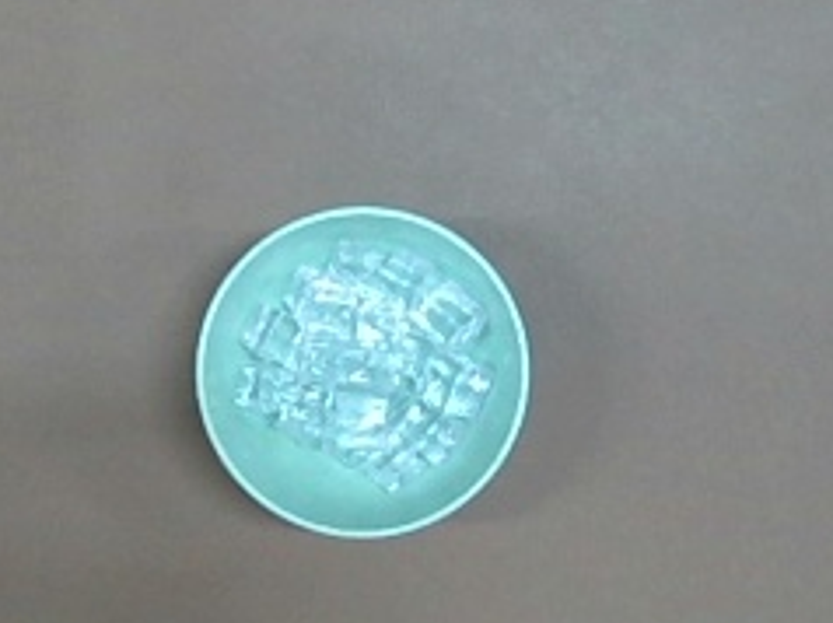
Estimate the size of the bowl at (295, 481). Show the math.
True size ≈ 13.7 cm
Edges: (364, 208), (364, 537)
Apparent size = 537 - 208 = 329 px
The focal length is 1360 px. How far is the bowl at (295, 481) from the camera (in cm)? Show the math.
Distance = focal length · true size / apparent size = 1360 · 13.7 / 329 = 56.6 cm
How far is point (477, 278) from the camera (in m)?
0.55
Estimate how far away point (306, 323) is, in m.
0.57
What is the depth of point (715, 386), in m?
0.59
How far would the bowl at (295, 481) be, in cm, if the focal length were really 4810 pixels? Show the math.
Distance = focal length · true size / apparent size = 4810 · 13.7 / 329 = 200.3 cm
